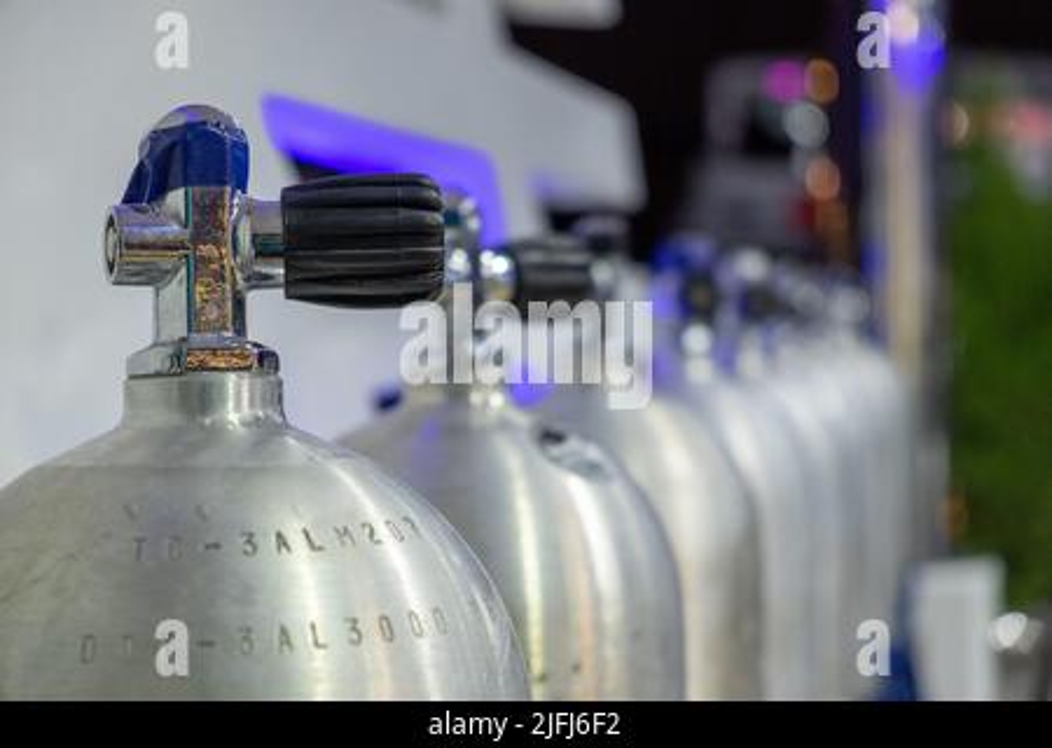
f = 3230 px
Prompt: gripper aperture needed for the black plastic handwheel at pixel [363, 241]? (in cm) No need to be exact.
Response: I'd estimate 5 centimeters.

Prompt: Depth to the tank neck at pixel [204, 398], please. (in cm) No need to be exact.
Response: The camera is 122 centimeters from the tank neck at pixel [204, 398].

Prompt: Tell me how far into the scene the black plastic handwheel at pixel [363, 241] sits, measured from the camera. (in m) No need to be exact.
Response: Estimated at 1.23 meters.

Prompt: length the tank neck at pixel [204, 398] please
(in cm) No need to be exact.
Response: Somewhere around 6 centimeters.

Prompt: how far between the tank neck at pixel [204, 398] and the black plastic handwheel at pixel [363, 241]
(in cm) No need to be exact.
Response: It comes to 9 centimeters.

